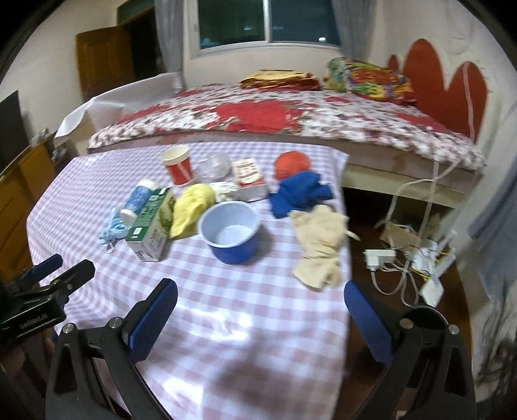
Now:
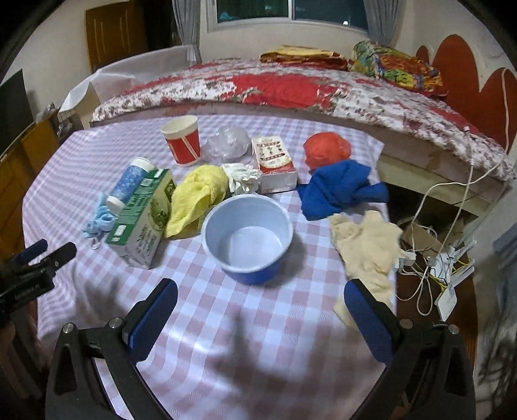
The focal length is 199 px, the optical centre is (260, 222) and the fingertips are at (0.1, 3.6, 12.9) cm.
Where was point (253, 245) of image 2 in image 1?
[235, 236]
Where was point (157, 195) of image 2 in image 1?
[163, 207]
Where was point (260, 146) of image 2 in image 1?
[239, 167]
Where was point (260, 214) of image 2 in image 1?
[238, 215]
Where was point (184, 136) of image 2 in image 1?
[179, 163]
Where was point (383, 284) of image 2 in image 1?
[329, 252]
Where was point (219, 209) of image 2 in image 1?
[209, 212]
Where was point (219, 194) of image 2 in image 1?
[208, 203]
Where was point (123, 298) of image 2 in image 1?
[139, 284]
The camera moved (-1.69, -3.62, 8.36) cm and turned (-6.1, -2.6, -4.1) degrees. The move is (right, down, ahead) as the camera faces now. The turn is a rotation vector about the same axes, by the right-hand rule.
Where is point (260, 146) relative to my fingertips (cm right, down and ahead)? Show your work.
Match in image 1: (239, 167)
Lens distortion: small
Corrected for the turn = (239, 167) rotated by (6.1, 2.6, 4.1) degrees = (252, 143)
Disparity in x = 252 - 260 = -8 px, too small to triangulate
Depth ≈ 30.5 cm
Right of the camera ≈ 0.0 cm
Down from the camera ≈ -12.3 cm
From the fingertips = (right, down, depth) - fingertips = (0.0, -12.3, 30.5) - (0.1, 3.6, 12.9) = (-0.1, -15.9, 17.6) cm
Between the fingers? no
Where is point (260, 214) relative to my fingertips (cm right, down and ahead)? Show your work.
Match in image 1: (238, 215)
Lens distortion: small
Corrected for the turn = (238, 215) rotated by (6.1, 2.6, 4.1) degrees = (248, 192)
Disparity in y = 192 - 214 = -22 px
Pixels from centre = 192 - 222 = -30 px
Depth = (focal length · move down - pixels from centre · move ahead) / disparity = (199 · (-3.62) - (-30) · 8.36) / (-22) = (-720.38 - (-250.8)) / (-22) = -469.58 / (-22) = 21.3 cm
Right of the camera = (x - centre x) · depth / focal length = (260 - 260) · 21.3 / 199 = 0.0 cm
Down from the camera = (y - centre y) · depth / focal length = (214 - 222) · 21.3 / 199 = -0.9 cm
From the fingertips = (right, down, depth) - fingertips = (0.0, -0.9, 21.3) - (0.1, 3.6, 12.9) = (-0.1, -4.5, 8.4) cm
Between the fingers? no
